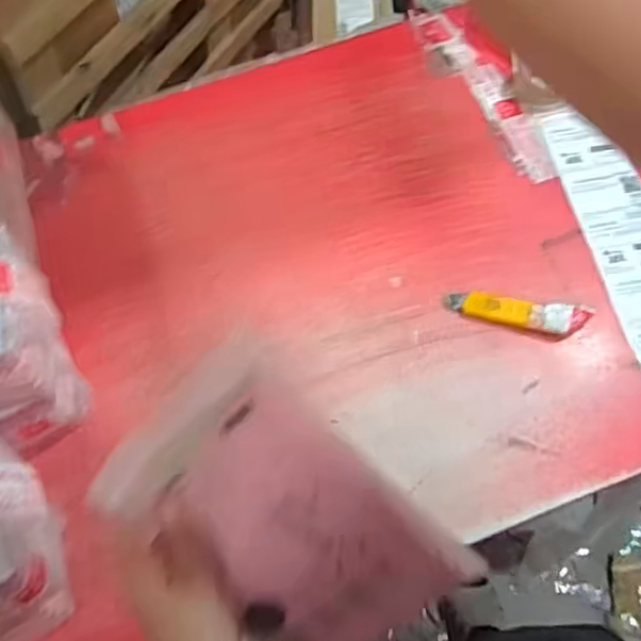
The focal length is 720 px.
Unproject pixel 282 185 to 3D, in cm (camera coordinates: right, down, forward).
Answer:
(-5.3, -18.9, 99.2)

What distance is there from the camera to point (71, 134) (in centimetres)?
100.2

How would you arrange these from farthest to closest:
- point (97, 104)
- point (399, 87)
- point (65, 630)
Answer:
point (97, 104), point (399, 87), point (65, 630)

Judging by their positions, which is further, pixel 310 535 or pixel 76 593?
pixel 76 593

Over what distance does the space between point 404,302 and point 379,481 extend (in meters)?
0.429

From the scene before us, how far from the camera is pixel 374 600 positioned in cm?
52.6

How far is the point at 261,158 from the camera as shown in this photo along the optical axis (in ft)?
3.307

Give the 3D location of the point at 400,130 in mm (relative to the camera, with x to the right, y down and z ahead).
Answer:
(113, -270, 1007)

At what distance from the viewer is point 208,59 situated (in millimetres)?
1956

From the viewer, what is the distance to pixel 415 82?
102.6 centimetres

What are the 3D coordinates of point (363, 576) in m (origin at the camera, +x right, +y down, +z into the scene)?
(0.029, 0.177, 0.517)

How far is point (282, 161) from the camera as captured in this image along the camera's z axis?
100.5 cm

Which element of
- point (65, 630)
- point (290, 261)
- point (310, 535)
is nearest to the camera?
point (310, 535)

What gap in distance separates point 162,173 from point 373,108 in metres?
0.317

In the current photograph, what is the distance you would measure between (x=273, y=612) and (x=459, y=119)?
71.2cm

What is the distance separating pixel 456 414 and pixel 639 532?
1140mm

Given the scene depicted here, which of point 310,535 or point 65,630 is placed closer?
point 310,535

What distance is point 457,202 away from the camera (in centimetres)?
97.0

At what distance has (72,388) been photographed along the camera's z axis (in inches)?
31.58

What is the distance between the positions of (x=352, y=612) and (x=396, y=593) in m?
0.038

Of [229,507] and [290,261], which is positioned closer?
[229,507]

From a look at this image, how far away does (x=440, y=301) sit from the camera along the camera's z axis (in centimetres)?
90.7

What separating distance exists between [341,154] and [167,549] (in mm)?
633
